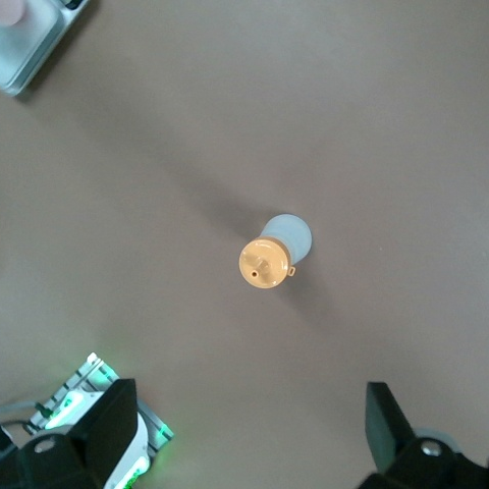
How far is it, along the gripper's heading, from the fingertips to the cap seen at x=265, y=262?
25 centimeters more.
